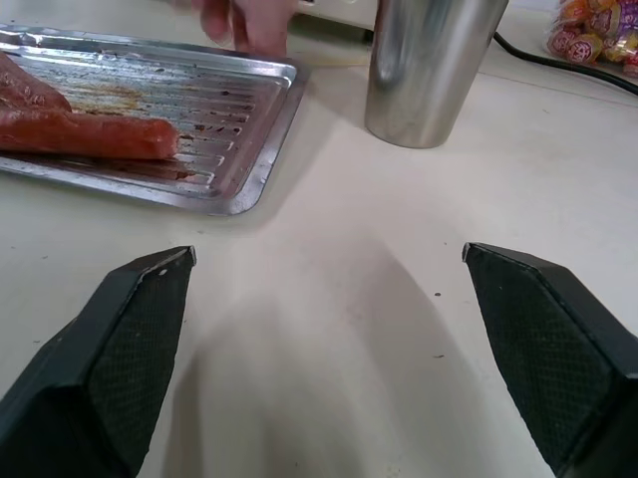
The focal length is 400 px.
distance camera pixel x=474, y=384 4.2 inches.
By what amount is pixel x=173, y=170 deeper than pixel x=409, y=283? 1.4 inches.
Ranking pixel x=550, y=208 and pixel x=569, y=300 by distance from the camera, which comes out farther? Pixel x=550, y=208.
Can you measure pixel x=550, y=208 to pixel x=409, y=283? 3.6 inches.
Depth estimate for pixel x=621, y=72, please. 14.0 inches.
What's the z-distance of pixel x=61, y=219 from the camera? 5.9 inches.
